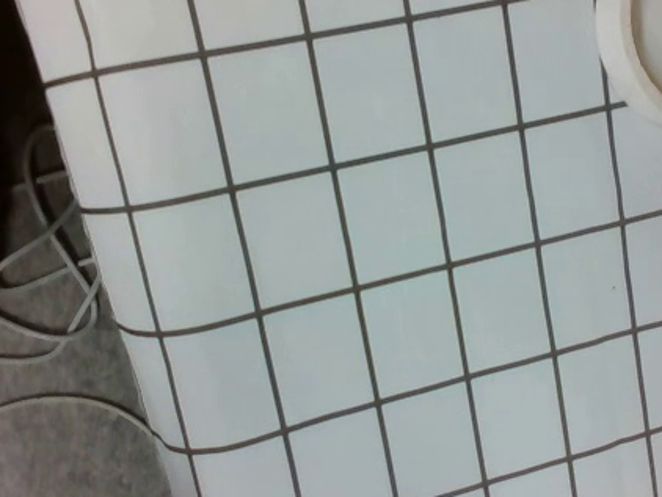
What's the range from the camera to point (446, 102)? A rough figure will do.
38 centimetres
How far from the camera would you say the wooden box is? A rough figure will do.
I don't see a wooden box.
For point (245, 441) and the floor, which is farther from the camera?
the floor
